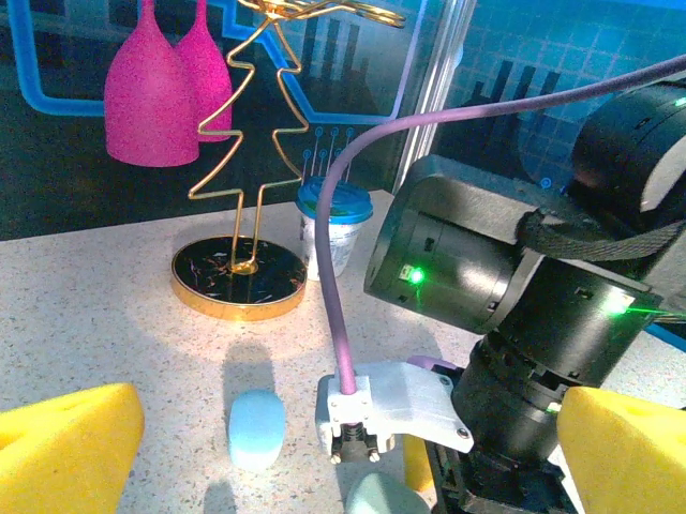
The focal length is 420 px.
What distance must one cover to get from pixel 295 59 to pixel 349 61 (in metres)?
0.30

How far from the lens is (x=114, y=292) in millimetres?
431

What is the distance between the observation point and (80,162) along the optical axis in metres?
0.48

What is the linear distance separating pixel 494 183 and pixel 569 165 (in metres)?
0.62

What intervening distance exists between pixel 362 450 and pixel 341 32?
62.1 centimetres

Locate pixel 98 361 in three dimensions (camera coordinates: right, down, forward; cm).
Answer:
(-20.8, 8.9, 35.1)

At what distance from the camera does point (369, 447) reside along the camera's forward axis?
210 mm

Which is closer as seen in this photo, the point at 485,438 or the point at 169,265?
the point at 485,438

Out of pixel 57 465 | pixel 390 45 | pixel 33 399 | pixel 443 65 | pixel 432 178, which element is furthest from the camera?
pixel 443 65

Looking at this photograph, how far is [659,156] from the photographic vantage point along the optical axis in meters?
0.14

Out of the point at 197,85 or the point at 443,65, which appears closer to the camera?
the point at 197,85

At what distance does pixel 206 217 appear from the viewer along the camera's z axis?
0.62m

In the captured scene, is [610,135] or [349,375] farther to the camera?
[349,375]

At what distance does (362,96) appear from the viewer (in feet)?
2.43

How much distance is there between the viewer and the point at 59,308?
15.53 inches

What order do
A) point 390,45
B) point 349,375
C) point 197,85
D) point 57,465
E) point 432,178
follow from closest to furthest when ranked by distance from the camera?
point 57,465 → point 432,178 → point 349,375 → point 197,85 → point 390,45

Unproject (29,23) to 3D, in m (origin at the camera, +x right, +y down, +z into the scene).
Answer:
(-0.302, -0.225, 0.399)

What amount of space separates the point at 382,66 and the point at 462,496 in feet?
2.31

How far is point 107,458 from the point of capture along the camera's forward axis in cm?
8.0

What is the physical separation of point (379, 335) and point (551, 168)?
1.557 feet

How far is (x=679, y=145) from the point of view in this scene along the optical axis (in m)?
0.14

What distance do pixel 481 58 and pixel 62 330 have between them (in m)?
0.78

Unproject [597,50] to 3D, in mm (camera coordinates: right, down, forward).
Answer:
(393, -318, 637)
